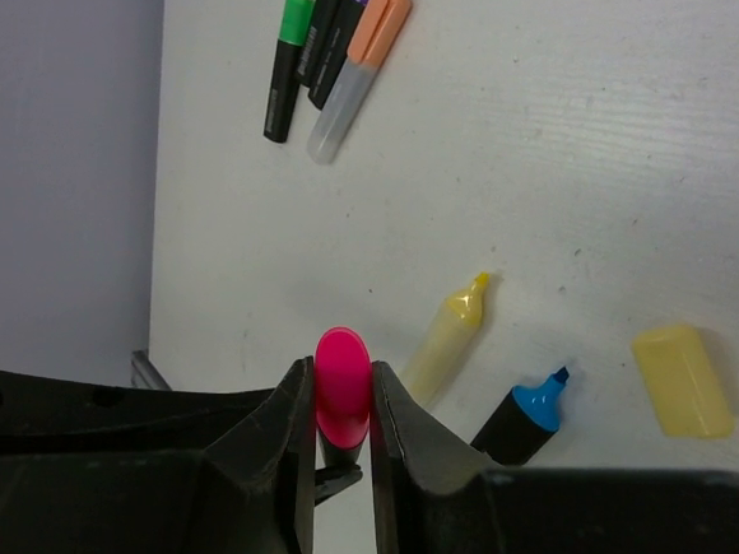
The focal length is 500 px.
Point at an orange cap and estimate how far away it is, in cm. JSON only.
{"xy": [387, 7], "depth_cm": 28.2}
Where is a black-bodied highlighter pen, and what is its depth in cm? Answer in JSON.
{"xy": [283, 91], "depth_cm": 37.5}
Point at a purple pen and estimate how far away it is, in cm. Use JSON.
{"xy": [317, 97], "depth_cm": 34.3}
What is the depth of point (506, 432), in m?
0.24
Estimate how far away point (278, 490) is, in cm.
6.1
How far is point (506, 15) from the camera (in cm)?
24.2
